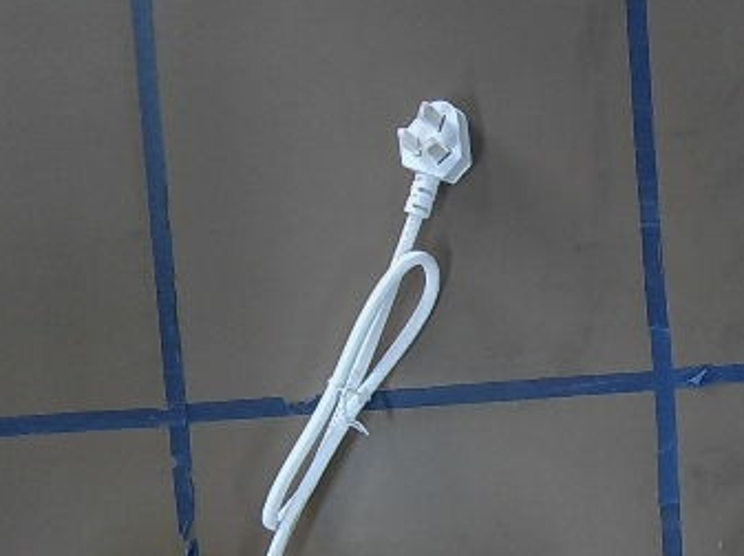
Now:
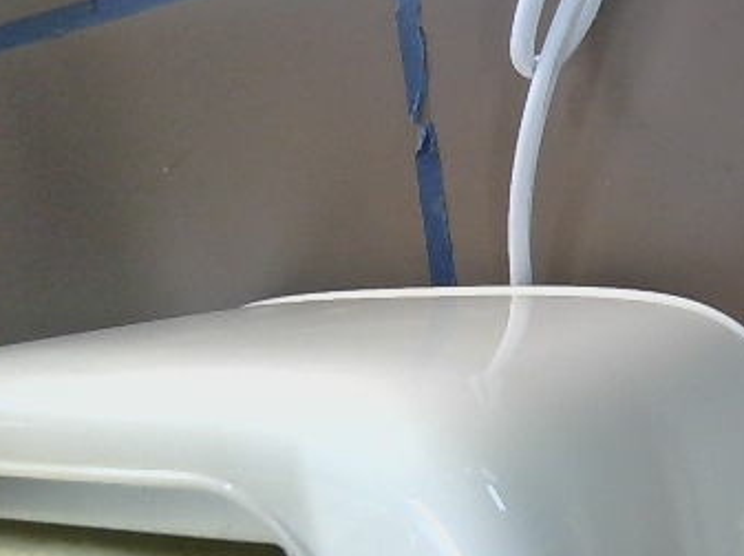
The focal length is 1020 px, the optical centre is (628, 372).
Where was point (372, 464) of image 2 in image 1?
out of view
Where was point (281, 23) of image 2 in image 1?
[80, 465]
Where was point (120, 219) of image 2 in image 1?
out of view
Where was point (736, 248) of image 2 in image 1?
out of view
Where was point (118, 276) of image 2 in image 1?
out of view
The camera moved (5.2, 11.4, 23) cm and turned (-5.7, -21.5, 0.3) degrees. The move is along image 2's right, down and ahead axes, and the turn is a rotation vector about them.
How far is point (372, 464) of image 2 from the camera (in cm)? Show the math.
Same point in image 1: out of view, so can't triangulate
Estimated depth ≈ 17.4 cm
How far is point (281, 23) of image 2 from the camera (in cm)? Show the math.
Same point in image 1: (80, 465)
Lens distortion: small
With the camera's turn undone = (80, 465) rotated by (5.7, 21.5, -0.3) degrees = (509, 359)
Disparity in y = 359 − 23 = 336 px
Pixels from centre = 359 − 372 = -13 px
Depth = (focal length × move down − pixels from centre × move ahead) / disparity = (1020 × 11.4 − (-13) × 23) / 336 = (11628 − (-299)) / 336 = 11927 / 336 = 35.5 cm
